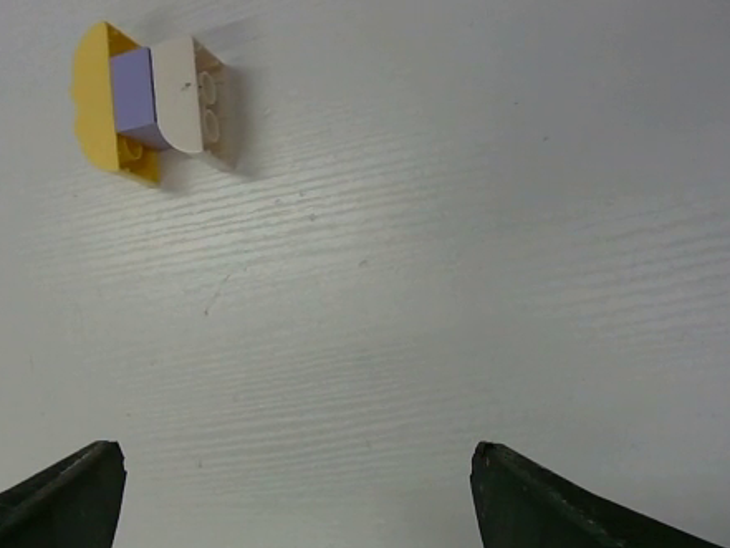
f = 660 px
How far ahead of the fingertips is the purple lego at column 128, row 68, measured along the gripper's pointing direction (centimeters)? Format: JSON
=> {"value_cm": 18.2}
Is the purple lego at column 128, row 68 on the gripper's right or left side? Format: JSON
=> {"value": "left"}
